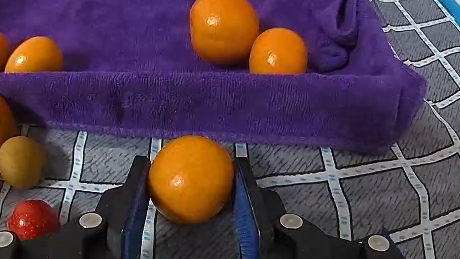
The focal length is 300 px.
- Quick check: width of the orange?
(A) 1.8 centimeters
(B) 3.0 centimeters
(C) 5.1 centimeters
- (B)
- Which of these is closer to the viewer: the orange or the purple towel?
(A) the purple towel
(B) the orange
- (B)
